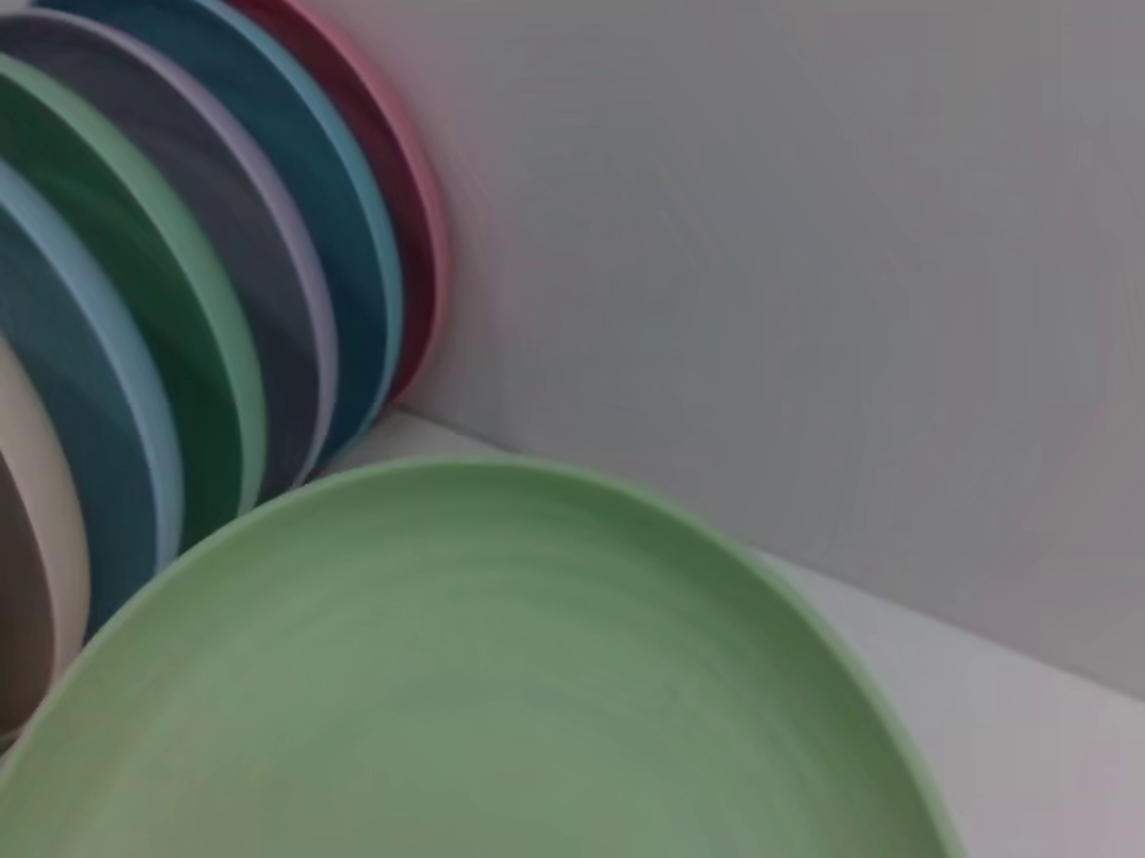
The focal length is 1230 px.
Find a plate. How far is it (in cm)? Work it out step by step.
Position in the image: (200, 151)
Edge pixels: (83, 18), (324, 431)
Apparent size = √((324 − 83)² + (431 − 18)²) = 478 px
Real size ≈ 15.0 cm
Distance = focal length × real size / apparent size = 1230 × 15.0 / 478 = 38.6 cm
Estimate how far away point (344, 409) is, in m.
0.45
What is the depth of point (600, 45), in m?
0.40
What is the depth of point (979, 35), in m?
0.34
